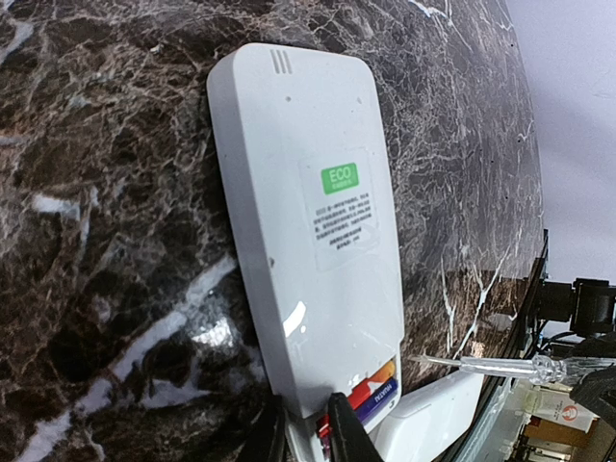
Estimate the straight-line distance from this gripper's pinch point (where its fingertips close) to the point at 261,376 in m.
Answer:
0.017

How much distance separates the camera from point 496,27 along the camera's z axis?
0.312 metres

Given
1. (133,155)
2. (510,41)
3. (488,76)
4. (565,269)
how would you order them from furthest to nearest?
(565,269)
(510,41)
(488,76)
(133,155)

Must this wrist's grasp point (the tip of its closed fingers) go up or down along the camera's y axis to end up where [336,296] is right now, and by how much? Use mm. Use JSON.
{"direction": "up", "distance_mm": 36}

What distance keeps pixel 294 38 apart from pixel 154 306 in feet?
0.306

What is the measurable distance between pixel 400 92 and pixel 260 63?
0.097 metres

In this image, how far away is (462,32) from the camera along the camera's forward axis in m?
0.213

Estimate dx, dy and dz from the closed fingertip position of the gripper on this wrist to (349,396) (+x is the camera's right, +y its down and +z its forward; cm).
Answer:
(1.4, 0.1, 0.9)

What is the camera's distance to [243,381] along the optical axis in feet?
0.297

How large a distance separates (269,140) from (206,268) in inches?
1.42

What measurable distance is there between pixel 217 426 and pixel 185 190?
0.225 ft

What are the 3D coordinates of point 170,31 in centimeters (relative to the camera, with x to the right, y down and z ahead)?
(-3.4, -5.3, 7.1)

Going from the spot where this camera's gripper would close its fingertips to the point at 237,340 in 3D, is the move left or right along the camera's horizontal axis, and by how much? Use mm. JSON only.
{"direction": "left", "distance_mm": 20}

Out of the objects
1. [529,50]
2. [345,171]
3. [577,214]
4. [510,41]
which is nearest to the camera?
[345,171]

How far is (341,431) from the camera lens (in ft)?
0.225

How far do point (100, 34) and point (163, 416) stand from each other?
98 millimetres

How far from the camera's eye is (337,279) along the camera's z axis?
0.090m

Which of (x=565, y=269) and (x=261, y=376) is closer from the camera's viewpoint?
(x=261, y=376)

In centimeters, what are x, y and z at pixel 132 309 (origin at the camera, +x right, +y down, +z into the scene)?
(-3.9, 1.8, 6.9)

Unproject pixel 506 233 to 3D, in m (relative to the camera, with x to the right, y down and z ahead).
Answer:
(0.204, 0.001, 0.283)

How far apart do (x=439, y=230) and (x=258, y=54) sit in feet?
0.457

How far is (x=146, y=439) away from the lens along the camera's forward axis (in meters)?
0.070

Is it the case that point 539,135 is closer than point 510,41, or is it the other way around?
point 510,41

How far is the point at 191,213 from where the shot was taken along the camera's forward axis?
0.260ft

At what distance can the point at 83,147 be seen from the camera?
60 mm

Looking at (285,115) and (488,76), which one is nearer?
(285,115)

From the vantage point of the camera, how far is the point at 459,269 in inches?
7.64
